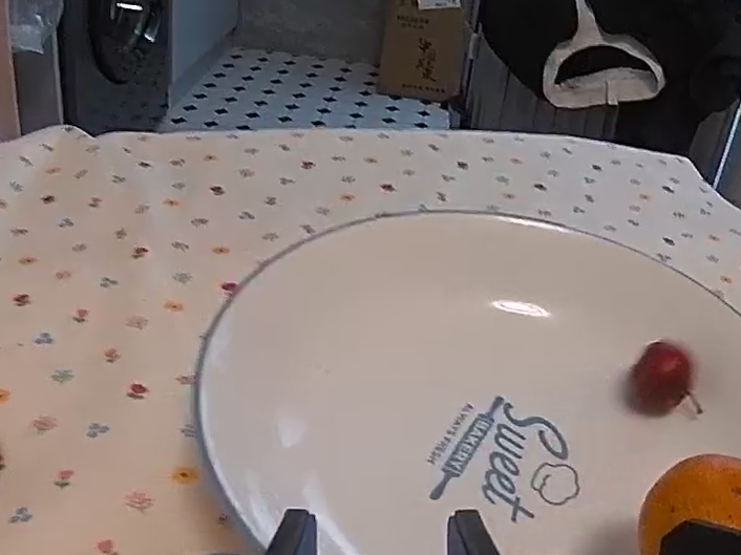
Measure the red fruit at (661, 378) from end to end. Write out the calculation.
Real span ~ 2.7 cm
Edge pixels: (661, 340), (661, 413)
Span in the image = 413 - 340 = 73 px
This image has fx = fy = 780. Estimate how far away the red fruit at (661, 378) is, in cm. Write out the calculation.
Distance = focal length * real span / span in the image = 780 * 2.7 / 73 = 28.8 cm
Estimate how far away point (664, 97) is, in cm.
104.9
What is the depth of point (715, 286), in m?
0.362
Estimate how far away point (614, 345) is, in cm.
29.4
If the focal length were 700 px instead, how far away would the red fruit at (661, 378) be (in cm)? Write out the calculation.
Distance = focal length * real span / span in the image = 700 * 2.7 / 73 = 25.9 cm
